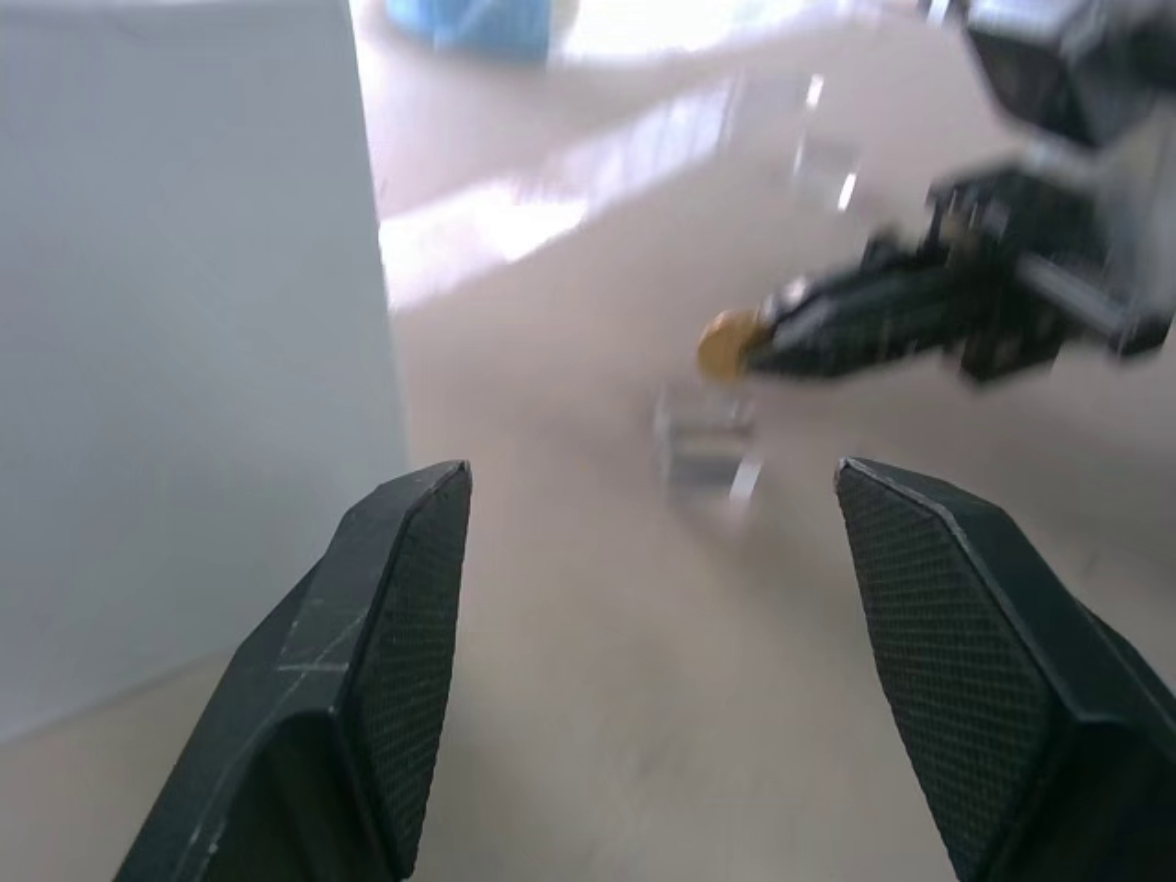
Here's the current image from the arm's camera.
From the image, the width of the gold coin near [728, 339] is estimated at 0.6 in.
